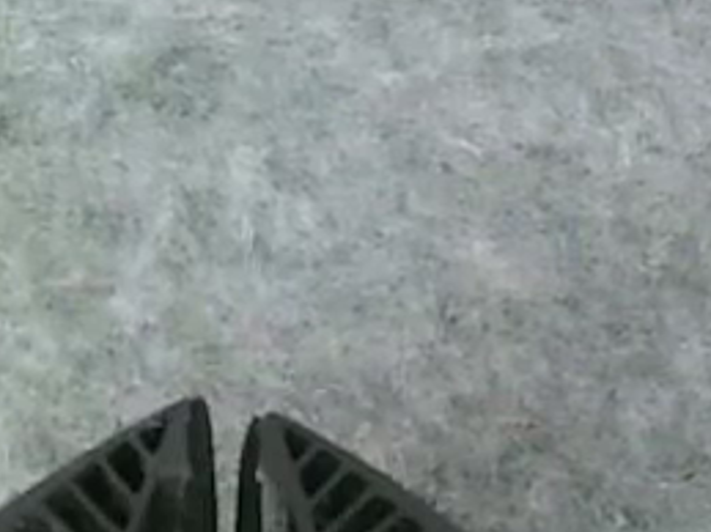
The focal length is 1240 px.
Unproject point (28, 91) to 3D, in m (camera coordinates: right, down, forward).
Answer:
(-0.051, -0.027, 0.191)

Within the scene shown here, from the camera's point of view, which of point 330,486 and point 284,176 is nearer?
point 330,486

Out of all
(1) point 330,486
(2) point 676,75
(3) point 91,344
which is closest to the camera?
(1) point 330,486

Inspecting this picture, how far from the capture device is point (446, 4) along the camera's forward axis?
0.698ft

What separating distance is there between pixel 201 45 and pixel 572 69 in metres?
0.063

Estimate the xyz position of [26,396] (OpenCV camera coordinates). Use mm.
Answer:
(-46, 18, 173)

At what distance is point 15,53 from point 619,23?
102 millimetres

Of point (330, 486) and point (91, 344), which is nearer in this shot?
point (330, 486)

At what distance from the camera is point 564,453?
0.609ft

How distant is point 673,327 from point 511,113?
43 mm

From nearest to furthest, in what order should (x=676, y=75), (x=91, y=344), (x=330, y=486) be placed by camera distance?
(x=330, y=486) → (x=91, y=344) → (x=676, y=75)

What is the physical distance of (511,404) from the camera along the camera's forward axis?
187 millimetres

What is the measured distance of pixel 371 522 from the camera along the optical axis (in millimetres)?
114

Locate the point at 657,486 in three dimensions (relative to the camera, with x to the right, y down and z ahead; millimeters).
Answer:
(44, 32, 186)

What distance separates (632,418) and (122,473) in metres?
0.094

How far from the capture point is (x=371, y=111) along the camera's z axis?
0.202 metres

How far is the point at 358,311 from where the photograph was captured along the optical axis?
188 millimetres

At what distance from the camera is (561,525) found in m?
0.181

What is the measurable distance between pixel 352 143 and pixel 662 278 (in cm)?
5.3

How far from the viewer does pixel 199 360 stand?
0.180 m

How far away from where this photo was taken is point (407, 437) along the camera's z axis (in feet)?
0.598

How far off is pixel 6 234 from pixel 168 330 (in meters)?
0.028

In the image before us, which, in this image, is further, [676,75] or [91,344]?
[676,75]
